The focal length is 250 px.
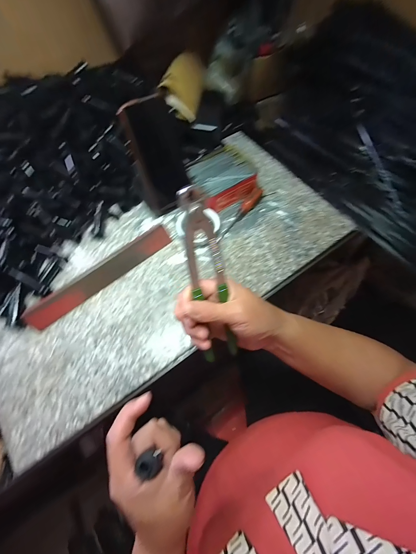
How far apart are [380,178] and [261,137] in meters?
0.275

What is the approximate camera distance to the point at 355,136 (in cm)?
51.6

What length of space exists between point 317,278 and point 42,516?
1.367 metres

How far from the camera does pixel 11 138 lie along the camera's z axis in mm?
453

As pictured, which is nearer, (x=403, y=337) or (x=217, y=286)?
(x=217, y=286)

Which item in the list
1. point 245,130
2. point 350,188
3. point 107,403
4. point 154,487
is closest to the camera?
point 154,487

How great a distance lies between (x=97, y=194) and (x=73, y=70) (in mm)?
275

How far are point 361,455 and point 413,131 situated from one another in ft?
1.836

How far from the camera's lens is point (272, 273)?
432 mm

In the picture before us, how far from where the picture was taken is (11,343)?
38.6 cm

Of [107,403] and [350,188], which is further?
[350,188]

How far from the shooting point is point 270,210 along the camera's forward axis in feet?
1.612

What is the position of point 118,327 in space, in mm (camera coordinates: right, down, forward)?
(-141, 79, 393)

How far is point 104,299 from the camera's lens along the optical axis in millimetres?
416

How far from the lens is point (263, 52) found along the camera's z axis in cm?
59.9

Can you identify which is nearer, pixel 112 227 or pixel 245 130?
pixel 112 227

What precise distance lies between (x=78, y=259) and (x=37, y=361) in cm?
17.9

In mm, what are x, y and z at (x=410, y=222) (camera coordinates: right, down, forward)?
(366, -98, 453)

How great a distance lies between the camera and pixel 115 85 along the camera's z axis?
1.793 feet

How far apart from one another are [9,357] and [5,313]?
7.0 cm

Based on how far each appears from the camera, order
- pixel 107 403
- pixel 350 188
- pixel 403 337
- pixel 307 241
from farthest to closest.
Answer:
pixel 403 337 > pixel 350 188 > pixel 307 241 > pixel 107 403

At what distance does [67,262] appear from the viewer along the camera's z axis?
0.447 m

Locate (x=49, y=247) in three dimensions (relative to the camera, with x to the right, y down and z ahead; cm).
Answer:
(-28.8, -5.5, 45.6)
